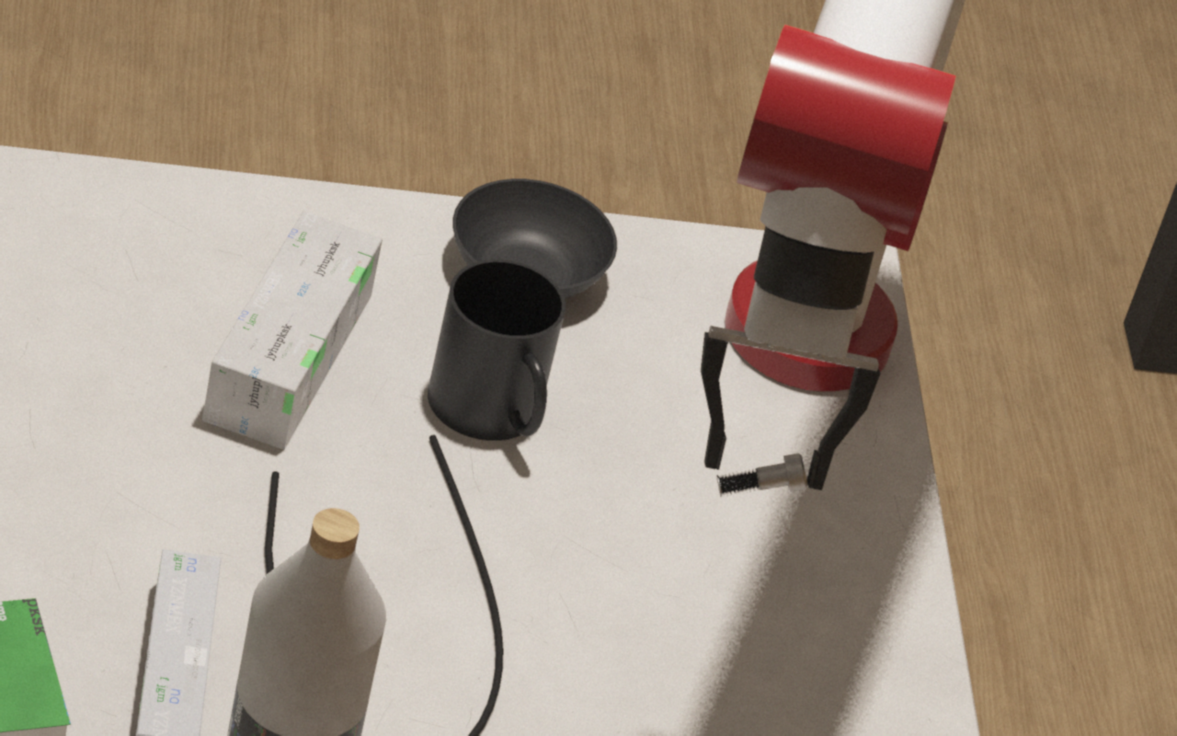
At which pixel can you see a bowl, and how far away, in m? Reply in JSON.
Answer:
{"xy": [536, 231], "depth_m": 3.072}

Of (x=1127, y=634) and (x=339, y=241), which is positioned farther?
(x=1127, y=634)

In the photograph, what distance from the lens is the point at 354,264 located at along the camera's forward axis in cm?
291.6

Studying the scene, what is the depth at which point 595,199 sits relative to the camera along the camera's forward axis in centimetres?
433.2

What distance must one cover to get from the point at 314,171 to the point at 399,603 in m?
1.59

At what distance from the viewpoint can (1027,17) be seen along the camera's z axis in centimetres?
476.7

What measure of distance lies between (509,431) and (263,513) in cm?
21.9

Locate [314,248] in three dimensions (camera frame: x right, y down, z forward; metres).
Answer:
(-0.216, -0.094, 2.921)

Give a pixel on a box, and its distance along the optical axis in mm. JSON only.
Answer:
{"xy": [291, 330], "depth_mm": 2846}

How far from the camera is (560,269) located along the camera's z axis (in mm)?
3051

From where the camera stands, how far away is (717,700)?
8.957ft

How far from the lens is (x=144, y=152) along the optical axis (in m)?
4.24

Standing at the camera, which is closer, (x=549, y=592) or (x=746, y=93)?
(x=549, y=592)

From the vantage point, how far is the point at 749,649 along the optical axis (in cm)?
277.5

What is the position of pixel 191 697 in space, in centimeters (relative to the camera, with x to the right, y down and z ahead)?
(-27.7, 23.0, 258.6)

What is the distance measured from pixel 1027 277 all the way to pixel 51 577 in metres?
1.93

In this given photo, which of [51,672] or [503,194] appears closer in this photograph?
[51,672]

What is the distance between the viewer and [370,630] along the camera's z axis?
7.815ft

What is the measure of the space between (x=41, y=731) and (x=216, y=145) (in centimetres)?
179.8
